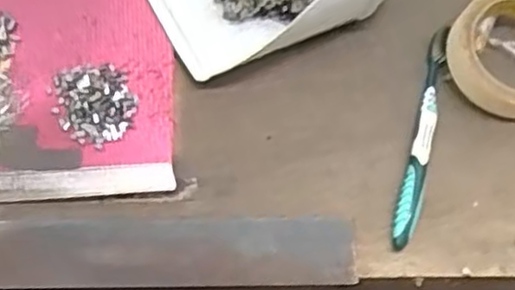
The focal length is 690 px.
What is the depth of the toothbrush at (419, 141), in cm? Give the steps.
Opposite edges: (446, 27), (398, 251)
Real size parallel to the image plane ≈ 16.5 cm
Apparent size = √((446 - 398)² + (251 - 27)²) = 229 px
Distance from the camera = focal length · real size / apparent size = 690 · 16.5 / 229 = 49.7 cm
